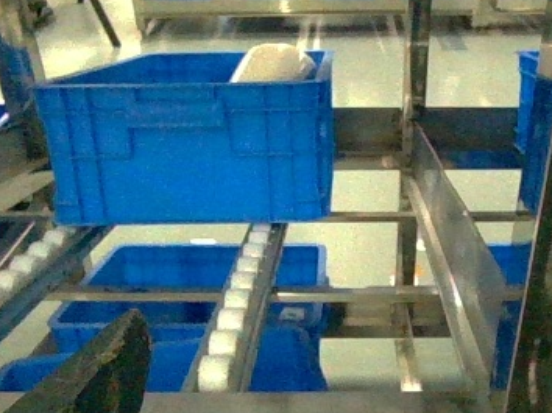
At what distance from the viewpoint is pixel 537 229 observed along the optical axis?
31.6 cm

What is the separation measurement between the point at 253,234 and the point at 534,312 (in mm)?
424

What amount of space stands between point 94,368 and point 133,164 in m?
0.646

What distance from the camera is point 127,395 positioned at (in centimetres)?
9.4

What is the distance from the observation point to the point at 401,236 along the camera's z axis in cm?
113.4

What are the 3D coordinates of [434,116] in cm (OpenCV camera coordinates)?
(27.3, -15.6, 106.2)

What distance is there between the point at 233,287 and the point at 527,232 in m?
0.340

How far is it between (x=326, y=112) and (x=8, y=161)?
1.861 ft

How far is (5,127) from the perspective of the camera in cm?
106.7

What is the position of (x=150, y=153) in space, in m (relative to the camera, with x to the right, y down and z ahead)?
(-0.133, -0.058, 0.709)

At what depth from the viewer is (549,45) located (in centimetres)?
28.4

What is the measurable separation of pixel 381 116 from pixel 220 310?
635 mm

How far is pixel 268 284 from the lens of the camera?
2.127 ft

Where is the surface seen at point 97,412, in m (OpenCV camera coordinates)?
(-0.023, 0.027, 0.086)

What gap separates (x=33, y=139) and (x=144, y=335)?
3.514ft

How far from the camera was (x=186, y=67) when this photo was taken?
40.92 inches

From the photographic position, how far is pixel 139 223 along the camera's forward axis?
750mm

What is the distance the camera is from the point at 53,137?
0.717 metres
